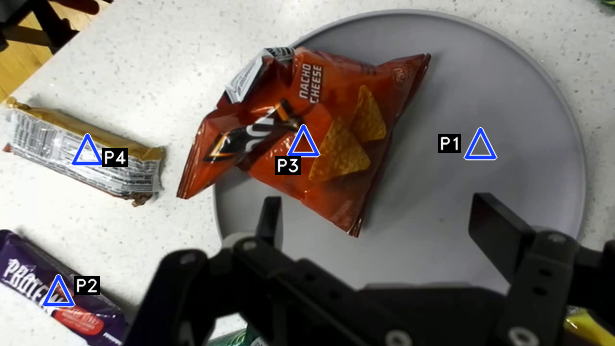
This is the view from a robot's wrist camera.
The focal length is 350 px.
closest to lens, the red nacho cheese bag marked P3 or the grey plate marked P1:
the red nacho cheese bag
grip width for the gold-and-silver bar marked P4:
43 mm
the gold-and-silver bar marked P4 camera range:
259 mm
